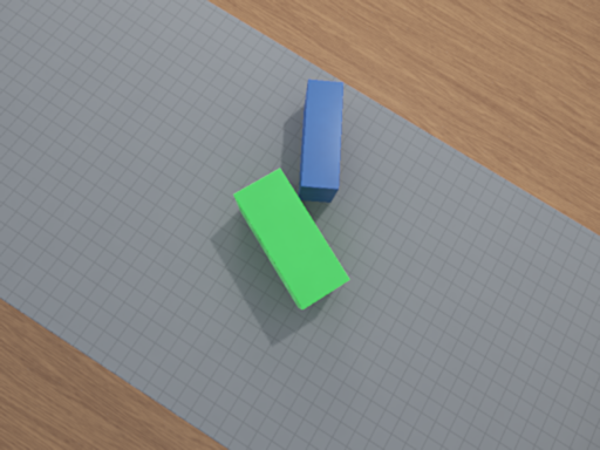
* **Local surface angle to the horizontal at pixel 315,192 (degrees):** 89
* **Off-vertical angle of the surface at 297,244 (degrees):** 90
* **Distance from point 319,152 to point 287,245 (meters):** 0.131
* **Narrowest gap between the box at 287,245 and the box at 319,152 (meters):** 0.013
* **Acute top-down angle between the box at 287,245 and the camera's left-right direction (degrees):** 58
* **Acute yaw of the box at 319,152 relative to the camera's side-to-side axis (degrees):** 86
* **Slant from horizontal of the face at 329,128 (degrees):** 0
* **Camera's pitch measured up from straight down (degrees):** 11
